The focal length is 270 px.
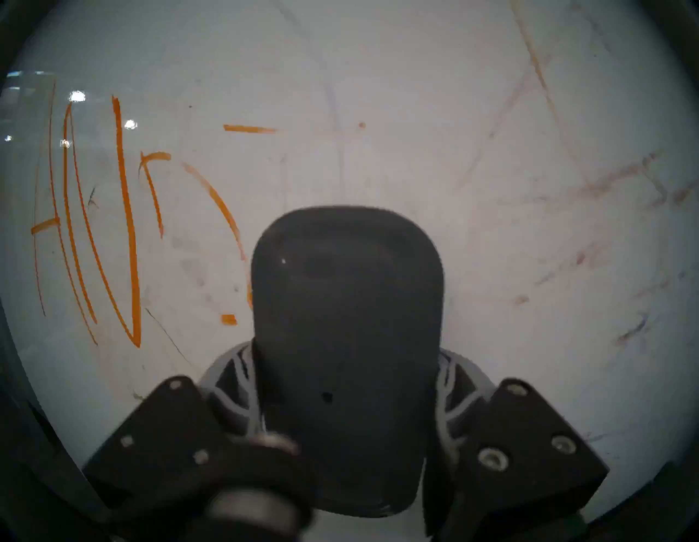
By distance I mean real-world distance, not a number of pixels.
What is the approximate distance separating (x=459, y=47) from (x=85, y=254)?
21.0 cm

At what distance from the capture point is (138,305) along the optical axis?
13.1 cm

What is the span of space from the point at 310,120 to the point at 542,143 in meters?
0.081

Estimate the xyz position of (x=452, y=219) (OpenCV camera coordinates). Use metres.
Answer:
(0.038, -0.017, 0.092)

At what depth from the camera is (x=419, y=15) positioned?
0.250 feet

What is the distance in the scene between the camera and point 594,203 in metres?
0.081

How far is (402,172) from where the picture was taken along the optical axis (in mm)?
92

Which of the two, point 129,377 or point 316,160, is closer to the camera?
point 316,160

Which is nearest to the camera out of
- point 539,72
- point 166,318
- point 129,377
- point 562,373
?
point 539,72

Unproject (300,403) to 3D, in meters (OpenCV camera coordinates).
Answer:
(-0.016, 0.047, 0.088)

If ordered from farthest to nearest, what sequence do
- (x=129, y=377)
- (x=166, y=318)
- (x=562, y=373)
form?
(x=129, y=377) → (x=166, y=318) → (x=562, y=373)

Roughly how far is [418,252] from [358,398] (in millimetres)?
49

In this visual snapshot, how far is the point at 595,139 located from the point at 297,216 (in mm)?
107

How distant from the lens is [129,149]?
0.109m

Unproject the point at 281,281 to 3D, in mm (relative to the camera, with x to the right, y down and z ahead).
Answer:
(-20, 5, 82)

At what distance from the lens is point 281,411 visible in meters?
0.091

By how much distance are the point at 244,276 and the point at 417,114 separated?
0.093 metres

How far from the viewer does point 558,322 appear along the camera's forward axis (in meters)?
0.094

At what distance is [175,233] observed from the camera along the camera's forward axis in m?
0.115

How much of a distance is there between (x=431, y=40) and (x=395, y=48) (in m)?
0.012

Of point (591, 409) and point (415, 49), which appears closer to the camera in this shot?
point (415, 49)

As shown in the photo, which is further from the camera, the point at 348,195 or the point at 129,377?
the point at 129,377

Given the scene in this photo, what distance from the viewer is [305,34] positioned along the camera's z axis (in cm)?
8.4
